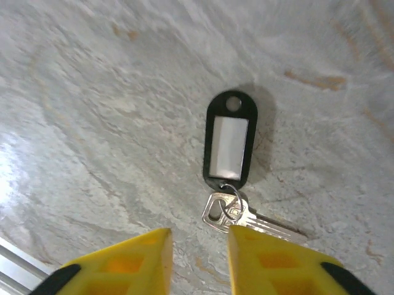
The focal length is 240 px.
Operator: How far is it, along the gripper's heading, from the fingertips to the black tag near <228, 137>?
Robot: Approx. 3.1 cm
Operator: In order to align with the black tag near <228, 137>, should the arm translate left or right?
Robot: Right
